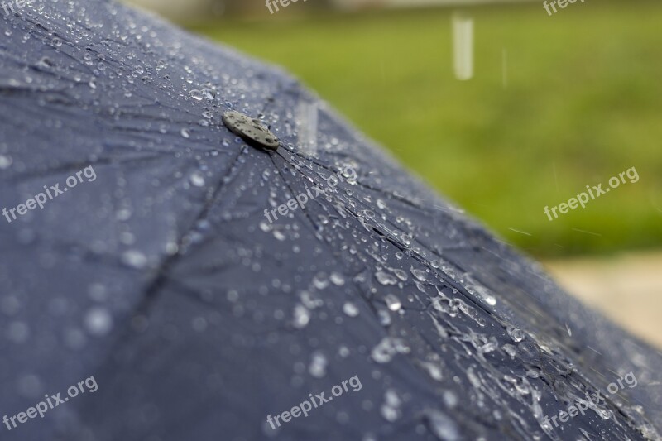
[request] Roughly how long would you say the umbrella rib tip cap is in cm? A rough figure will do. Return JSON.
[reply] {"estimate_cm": 2}
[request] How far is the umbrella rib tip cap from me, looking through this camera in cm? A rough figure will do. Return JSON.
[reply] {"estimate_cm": 38}
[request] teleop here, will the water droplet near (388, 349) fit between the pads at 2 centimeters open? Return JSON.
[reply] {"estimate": true}
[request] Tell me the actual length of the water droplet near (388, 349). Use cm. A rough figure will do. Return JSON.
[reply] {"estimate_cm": 1}
